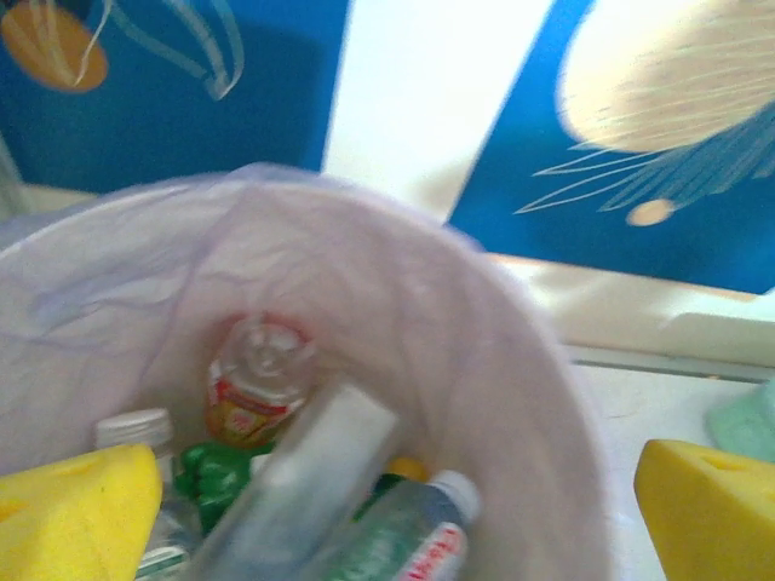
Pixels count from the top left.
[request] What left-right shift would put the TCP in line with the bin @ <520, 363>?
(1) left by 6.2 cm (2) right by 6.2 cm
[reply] 2
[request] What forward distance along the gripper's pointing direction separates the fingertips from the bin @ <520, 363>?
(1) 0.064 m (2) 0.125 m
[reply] 2
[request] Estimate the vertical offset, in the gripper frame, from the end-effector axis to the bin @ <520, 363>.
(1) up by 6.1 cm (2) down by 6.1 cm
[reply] 2
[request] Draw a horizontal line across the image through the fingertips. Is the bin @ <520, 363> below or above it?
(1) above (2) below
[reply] 1
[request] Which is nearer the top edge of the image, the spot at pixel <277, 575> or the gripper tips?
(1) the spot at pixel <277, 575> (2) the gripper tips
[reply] 2
